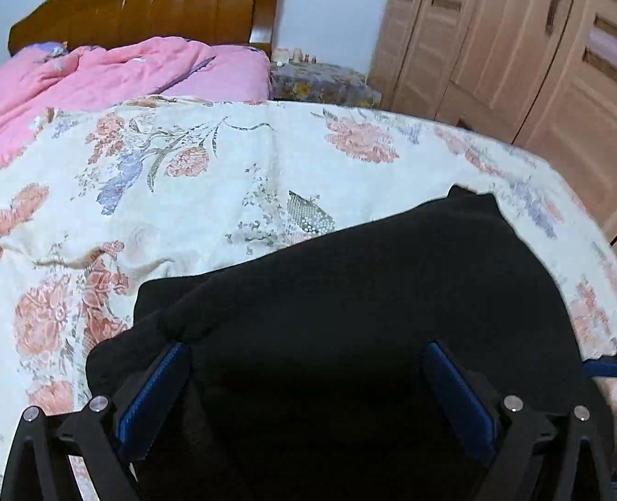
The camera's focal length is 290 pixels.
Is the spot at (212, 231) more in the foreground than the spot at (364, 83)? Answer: yes
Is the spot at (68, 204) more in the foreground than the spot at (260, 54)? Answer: yes
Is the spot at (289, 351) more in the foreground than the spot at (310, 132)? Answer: yes
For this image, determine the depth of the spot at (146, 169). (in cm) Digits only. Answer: 24.7
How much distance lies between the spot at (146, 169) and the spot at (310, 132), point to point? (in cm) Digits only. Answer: 18.9
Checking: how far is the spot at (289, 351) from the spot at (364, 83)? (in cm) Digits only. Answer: 158.2
